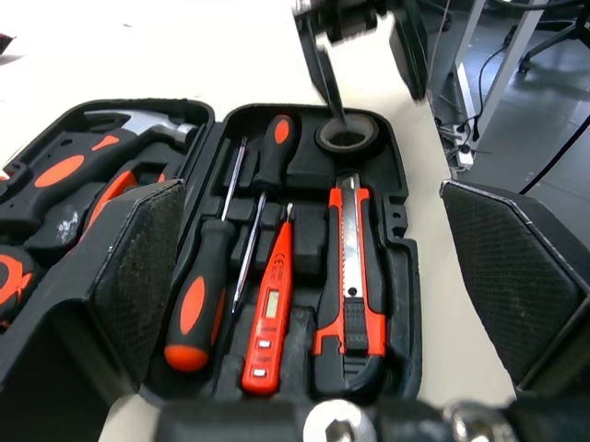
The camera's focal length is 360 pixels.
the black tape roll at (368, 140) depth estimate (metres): 0.29
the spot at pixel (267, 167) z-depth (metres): 0.27
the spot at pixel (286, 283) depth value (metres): 0.21
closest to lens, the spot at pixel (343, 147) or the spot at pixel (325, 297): spot at pixel (325, 297)
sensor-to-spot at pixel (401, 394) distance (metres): 0.17
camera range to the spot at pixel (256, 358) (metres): 0.17
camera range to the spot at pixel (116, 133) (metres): 0.30
